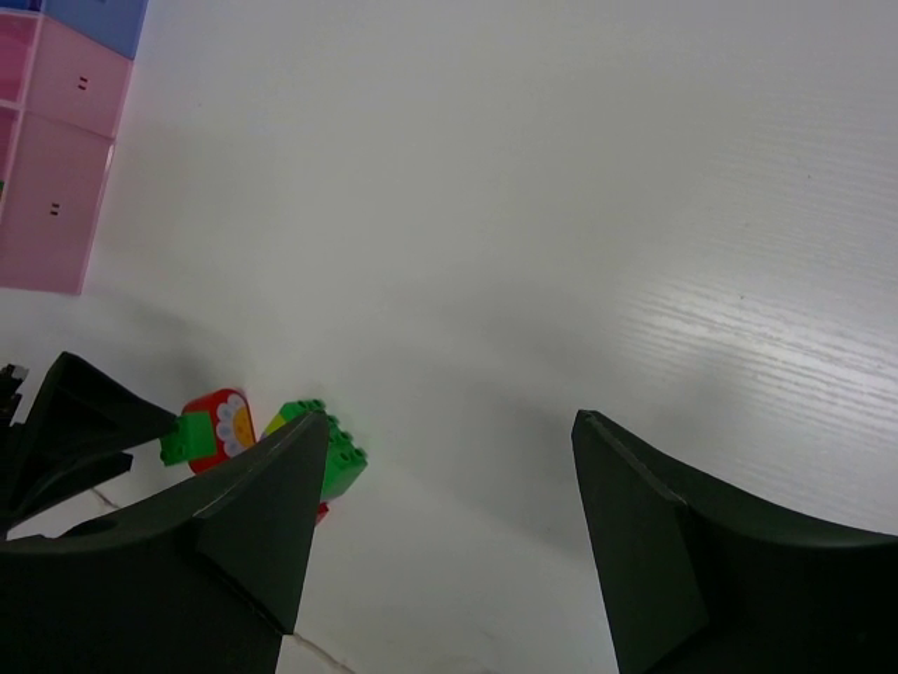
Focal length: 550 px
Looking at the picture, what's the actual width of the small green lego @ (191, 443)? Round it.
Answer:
0.04 m
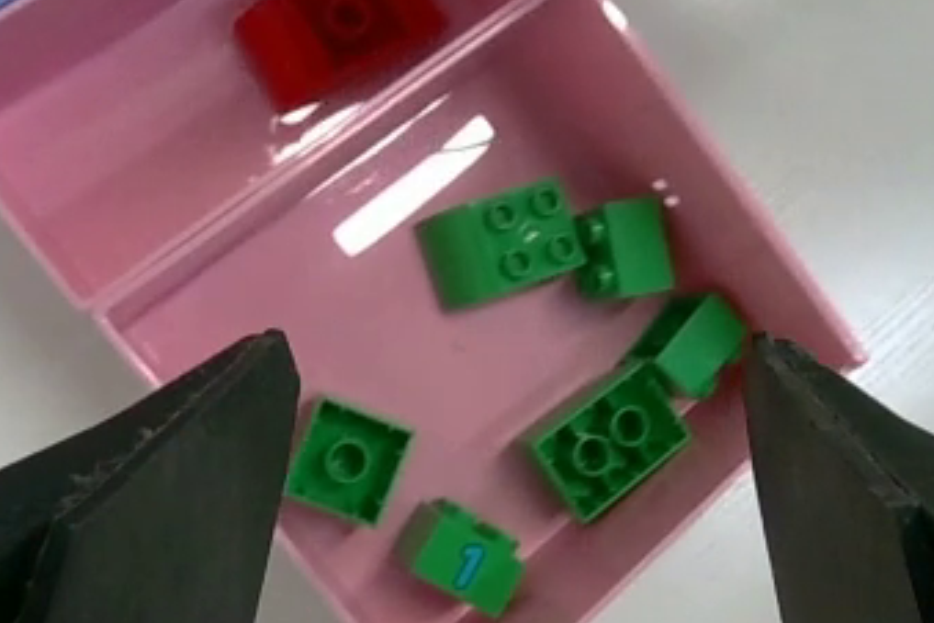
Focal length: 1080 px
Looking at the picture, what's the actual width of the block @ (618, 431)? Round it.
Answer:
0.05 m
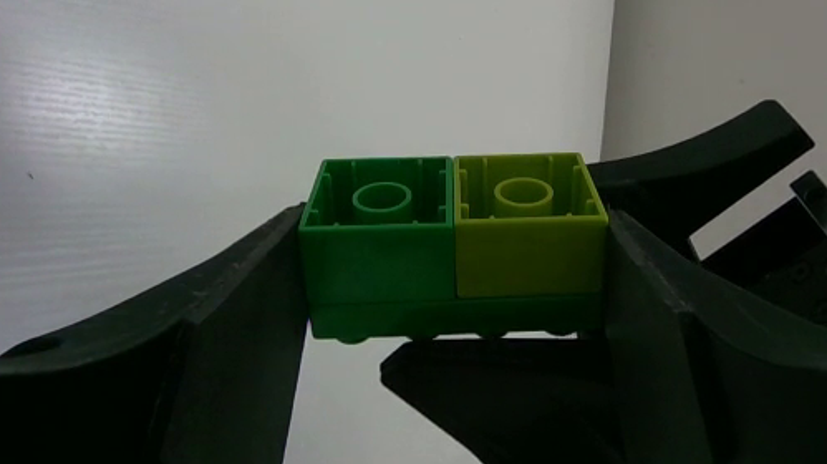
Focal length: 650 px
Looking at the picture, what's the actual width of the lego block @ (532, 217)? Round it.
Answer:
0.03 m
